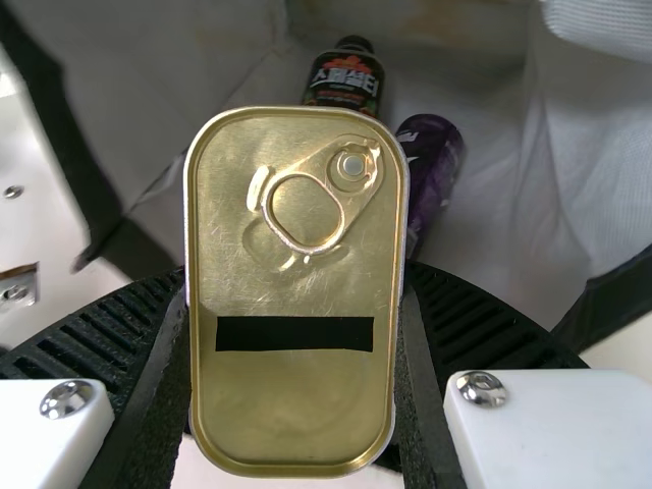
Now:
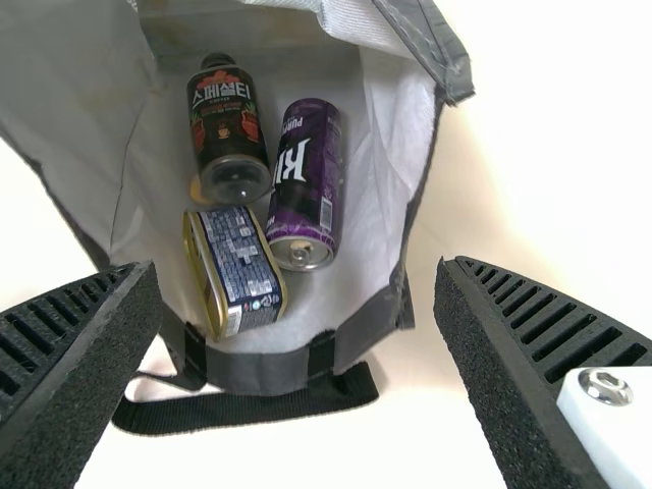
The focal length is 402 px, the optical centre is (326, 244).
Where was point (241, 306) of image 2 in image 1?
hidden
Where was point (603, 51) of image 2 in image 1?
out of view
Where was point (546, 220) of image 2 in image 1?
out of view
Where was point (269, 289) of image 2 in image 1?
hidden
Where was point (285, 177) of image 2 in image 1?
hidden
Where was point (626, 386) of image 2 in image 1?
on the gripper
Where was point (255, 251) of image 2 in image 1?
hidden
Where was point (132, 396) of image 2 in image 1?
hidden
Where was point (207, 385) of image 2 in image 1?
hidden
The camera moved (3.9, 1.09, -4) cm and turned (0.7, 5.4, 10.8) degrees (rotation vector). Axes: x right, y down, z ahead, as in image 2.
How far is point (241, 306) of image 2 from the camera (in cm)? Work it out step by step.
Same point in image 1: hidden, so can't triangulate
Depth ~ 26.9 cm
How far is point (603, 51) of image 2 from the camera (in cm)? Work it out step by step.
Same point in image 1: out of view, so can't triangulate
Depth ~ 34.8 cm
